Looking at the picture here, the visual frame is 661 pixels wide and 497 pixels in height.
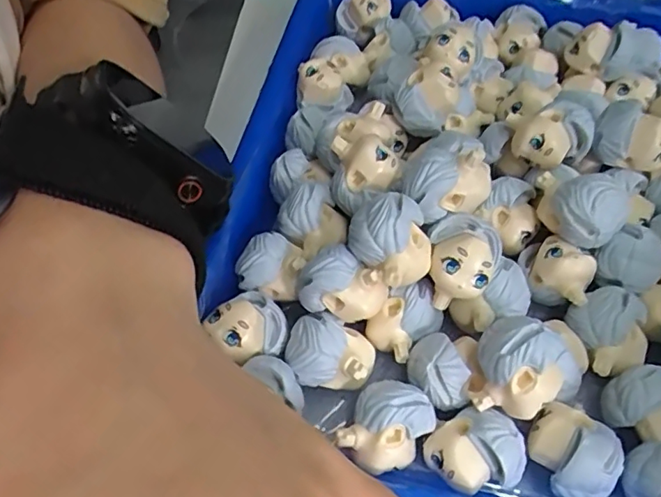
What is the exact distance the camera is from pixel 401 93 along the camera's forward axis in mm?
211

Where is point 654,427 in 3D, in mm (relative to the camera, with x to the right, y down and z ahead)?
(95, 53, 165)

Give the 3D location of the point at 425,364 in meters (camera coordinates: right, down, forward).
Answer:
(0.029, 0.035, 0.170)

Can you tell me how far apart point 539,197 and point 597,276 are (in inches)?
1.38

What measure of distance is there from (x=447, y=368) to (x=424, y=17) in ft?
0.56

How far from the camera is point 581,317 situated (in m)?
0.18

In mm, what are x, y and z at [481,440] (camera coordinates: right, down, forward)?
(42, 54, 157)

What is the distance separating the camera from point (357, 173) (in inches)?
7.22

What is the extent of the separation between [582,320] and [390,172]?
0.260ft

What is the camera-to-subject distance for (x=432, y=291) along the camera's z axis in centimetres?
17.9

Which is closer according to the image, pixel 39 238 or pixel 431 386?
pixel 39 238

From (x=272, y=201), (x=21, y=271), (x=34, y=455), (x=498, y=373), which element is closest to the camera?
(x=34, y=455)

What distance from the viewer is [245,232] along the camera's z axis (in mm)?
205

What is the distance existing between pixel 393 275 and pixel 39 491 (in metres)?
0.11

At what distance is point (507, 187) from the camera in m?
0.20

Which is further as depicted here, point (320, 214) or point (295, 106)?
point (295, 106)

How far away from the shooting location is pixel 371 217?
168 mm

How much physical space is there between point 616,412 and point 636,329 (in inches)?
1.14

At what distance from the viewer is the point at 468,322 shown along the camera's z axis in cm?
18.8

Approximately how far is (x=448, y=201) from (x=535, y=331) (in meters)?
0.05

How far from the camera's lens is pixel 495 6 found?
260 mm

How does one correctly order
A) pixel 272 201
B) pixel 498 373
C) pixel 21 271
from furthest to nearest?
pixel 272 201 > pixel 498 373 > pixel 21 271

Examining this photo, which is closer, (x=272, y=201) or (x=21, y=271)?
(x=21, y=271)
